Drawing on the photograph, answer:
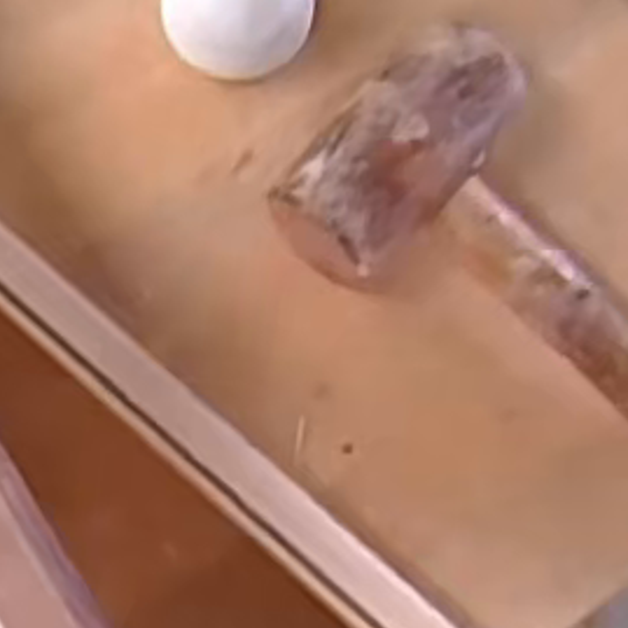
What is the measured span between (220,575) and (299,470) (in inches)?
2.06

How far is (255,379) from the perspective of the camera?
0.55m

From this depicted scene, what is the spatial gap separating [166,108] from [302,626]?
0.22 m

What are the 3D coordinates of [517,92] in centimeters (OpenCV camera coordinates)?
(8.0, -8.8, 53.8)

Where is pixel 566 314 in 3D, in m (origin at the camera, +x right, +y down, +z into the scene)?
(0.097, 0.000, 0.537)

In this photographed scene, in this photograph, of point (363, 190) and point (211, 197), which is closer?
point (363, 190)

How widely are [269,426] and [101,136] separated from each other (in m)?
0.14

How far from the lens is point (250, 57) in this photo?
0.54 meters

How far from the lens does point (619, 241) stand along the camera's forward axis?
570mm

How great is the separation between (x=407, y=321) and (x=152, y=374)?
0.11 m

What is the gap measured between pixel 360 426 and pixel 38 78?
20.0 centimetres

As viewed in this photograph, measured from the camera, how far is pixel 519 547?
22.15 inches

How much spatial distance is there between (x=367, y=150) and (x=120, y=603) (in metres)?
0.20

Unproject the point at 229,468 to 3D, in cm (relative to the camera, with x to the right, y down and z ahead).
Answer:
(-3.3, 5.9, 52.5)

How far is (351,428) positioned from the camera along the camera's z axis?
0.56 metres

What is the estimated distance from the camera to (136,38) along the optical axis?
1.884 feet

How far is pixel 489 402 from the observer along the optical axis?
0.56m

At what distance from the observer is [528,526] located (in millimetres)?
564

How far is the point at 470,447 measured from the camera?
564 mm
